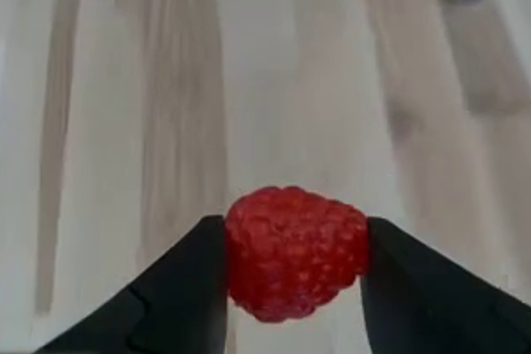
Do you know how wide the red raspberry at (298,245) is? Measure in millimetres. No need to be exact. 23
Work out how far the red raspberry at (298,245) is from the camera's viewpoint. Measure in millimetres. No need to be exact. 90
